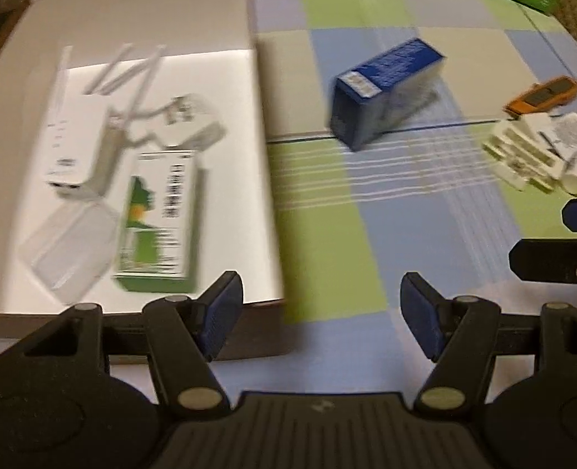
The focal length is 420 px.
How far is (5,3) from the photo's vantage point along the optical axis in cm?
119.4

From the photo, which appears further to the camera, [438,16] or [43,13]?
[438,16]

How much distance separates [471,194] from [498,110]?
0.440 feet

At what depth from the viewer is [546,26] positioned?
507 mm

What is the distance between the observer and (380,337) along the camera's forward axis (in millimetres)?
296

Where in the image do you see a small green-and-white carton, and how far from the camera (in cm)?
(157, 221), 30.3 cm

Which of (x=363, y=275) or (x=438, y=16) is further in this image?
(x=438, y=16)

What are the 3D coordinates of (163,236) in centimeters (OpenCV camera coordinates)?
(-9.2, 0.3, 29.8)

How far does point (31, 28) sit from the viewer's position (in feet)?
1.105

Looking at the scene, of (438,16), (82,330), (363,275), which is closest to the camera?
(82,330)

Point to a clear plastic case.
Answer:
(65,248)

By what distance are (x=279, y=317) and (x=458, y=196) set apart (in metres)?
0.235

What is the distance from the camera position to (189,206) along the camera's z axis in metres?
0.312

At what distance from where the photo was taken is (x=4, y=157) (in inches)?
12.33

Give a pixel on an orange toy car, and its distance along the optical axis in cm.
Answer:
(545, 96), 40.5 cm

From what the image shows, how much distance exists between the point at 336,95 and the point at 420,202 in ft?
0.395

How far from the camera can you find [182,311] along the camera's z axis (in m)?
0.104

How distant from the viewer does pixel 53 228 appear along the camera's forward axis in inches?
12.90

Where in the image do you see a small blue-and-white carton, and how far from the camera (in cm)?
(386,93), 33.4 cm

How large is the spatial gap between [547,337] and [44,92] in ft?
1.609

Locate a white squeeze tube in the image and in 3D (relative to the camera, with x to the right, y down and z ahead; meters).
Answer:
(575,128), at (0.320, -0.109, 0.372)

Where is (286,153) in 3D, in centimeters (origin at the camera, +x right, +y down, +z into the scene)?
(-0.2, -7.5, 37.8)

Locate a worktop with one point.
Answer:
(472,9)
